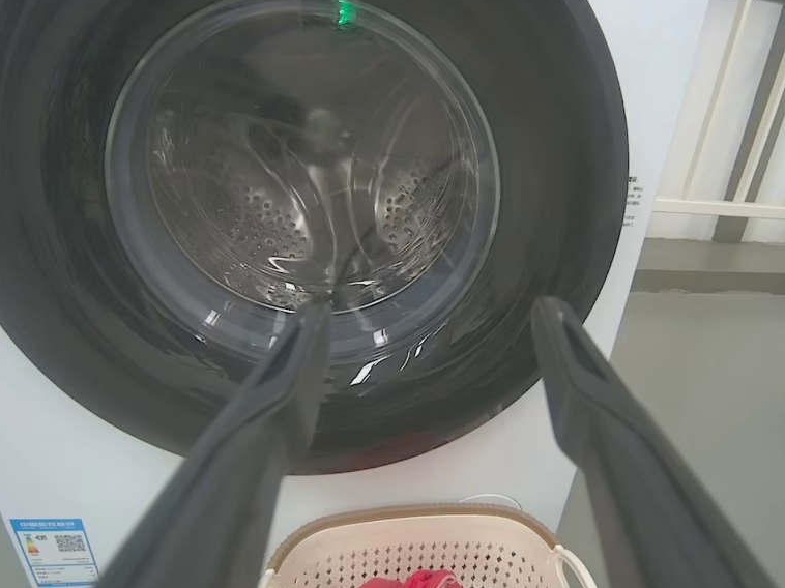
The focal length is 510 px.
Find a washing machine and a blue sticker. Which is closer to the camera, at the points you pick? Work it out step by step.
Washing machine: at (257, 91), depth ≈ 38.8 cm
Blue sticker: at (50, 536), depth ≈ 48.1 cm
Depths: 38.8 < 48.1
Answer: washing machine
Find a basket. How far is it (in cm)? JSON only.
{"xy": [483, 541], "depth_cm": 53.4}
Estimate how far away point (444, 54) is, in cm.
36.5
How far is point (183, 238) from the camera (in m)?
0.428
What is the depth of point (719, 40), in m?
1.401
